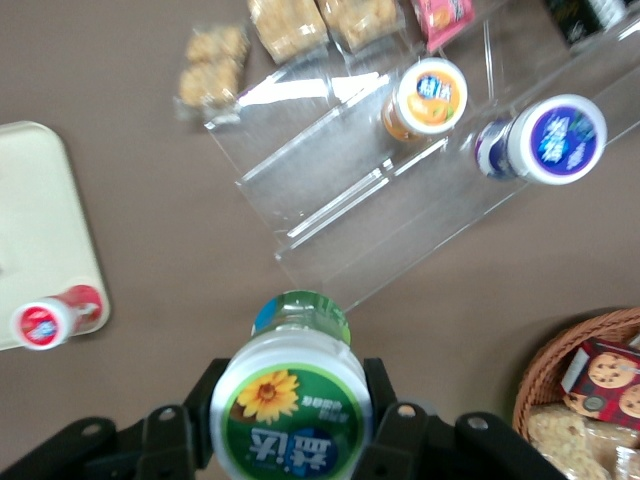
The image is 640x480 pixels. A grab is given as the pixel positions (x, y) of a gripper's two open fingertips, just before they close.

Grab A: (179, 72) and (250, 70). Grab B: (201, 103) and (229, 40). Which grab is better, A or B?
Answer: A

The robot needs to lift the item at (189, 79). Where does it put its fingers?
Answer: [[180, 66], [251, 78]]

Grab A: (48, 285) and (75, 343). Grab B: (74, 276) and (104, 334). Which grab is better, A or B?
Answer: A

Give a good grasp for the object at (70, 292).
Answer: [[38, 289], [74, 345]]

